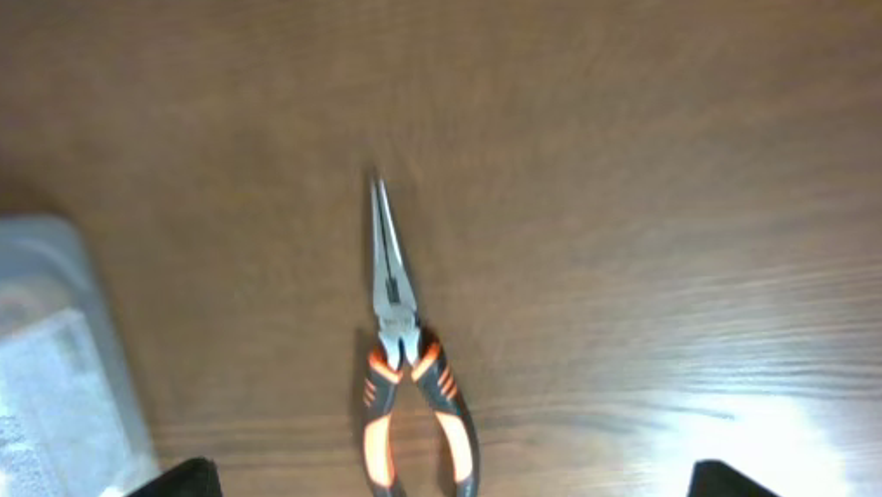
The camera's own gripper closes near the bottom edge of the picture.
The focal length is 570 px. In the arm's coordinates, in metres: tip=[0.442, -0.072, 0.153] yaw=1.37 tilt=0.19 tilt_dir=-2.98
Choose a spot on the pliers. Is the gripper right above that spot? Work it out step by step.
Pliers: at (408, 350)
Spot straight below the gripper: (478, 267)
Error right in the picture ≈ -0.031 m
Error up in the picture ≈ -0.038 m
Picture right, in the arm's axes = (cos(yaw), sin(yaw)) = (cos(1.37), sin(1.37)) = (0.199, 0.980)
Picture up, in the arm's axes = (-sin(yaw), cos(yaw)) = (-0.980, 0.199)
Move = error right × picture right + error up × picture up = -0.031 × (0.199, 0.980) + (-0.038) × (-0.980, 0.199) = (0.031, -0.038) m
Target = tip + move = (0.442, -0.072) + (0.031, -0.038) = (0.473, -0.110) m
Distance to move = √(0.031² + (-0.038)²) = 0.049 m
Lined up (within 0.02 m)? 0.049 ≥ 0.02, so no
